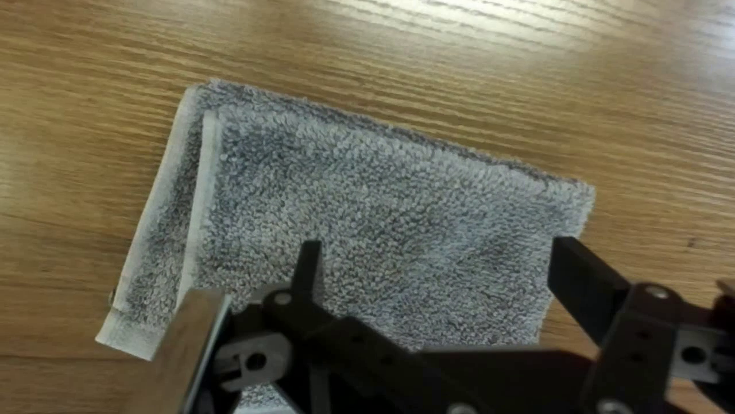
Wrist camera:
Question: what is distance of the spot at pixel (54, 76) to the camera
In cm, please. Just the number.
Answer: 19.0

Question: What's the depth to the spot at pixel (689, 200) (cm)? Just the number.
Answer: 23.6

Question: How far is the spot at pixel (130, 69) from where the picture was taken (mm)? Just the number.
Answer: 192

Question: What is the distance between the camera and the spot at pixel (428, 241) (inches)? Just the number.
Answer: 8.7

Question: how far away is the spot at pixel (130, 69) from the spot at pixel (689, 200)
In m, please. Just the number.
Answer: 0.297

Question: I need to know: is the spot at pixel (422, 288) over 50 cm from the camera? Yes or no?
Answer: No

